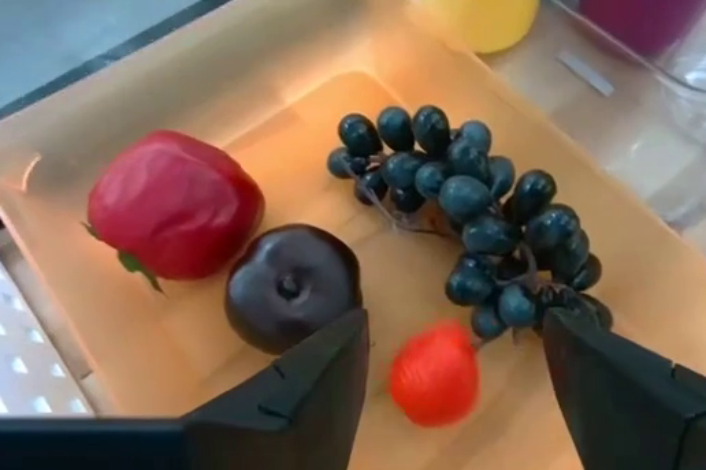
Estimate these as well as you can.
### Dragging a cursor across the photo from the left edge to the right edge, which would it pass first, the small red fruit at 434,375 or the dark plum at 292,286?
the dark plum

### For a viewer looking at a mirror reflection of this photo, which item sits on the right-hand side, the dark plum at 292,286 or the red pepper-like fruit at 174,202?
the red pepper-like fruit

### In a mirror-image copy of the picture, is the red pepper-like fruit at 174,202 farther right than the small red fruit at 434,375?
yes

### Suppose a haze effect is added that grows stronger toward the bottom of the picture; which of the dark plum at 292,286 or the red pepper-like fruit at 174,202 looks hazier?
the dark plum

